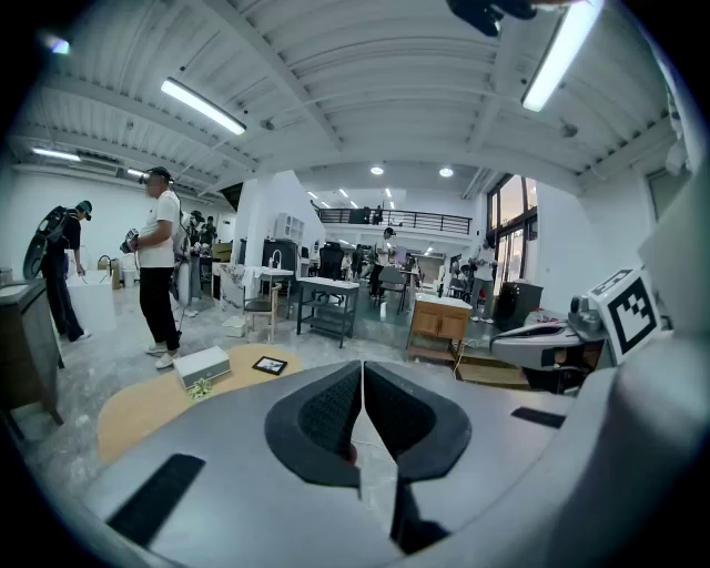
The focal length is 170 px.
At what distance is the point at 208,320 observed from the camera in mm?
1926

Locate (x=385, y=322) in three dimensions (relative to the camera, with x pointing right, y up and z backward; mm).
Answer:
(364, -563, -2255)

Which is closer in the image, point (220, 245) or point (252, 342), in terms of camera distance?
point (252, 342)

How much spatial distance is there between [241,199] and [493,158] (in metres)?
4.584

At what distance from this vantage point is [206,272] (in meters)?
3.144

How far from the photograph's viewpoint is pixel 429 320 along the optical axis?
1.670m

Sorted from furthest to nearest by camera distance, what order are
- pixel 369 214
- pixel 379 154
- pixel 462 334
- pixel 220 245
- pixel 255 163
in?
pixel 369 214 > pixel 220 245 > pixel 255 163 > pixel 379 154 > pixel 462 334

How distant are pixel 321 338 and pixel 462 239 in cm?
678.2

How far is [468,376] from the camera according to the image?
1393mm

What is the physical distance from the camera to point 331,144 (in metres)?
2.144

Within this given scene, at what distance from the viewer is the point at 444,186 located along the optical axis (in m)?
5.568

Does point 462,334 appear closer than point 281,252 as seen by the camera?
Yes

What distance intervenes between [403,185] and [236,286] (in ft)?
20.506

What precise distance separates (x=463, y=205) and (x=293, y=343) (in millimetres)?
7771

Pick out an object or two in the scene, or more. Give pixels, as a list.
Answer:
- table (145, 406)

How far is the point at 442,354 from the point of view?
1808 millimetres

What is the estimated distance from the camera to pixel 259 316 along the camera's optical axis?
2505mm

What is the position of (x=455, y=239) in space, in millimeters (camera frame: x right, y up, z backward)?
(3977, 1762, -6264)
